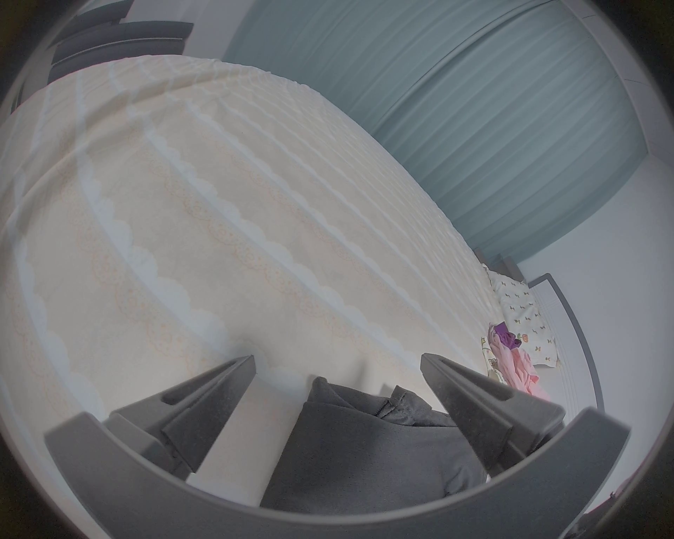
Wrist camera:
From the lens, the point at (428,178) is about 45 in away.
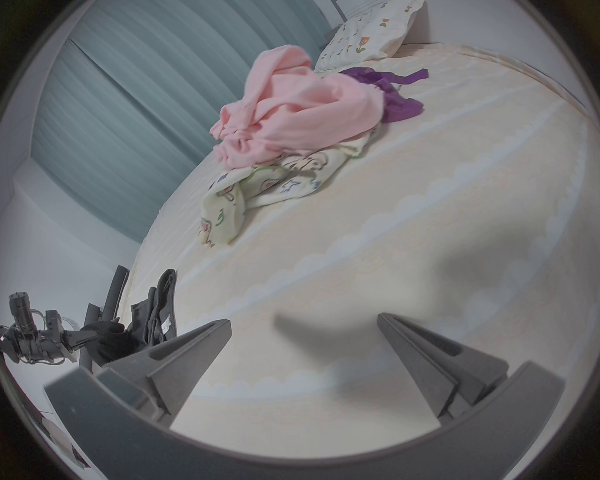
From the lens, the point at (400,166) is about 5 in away.
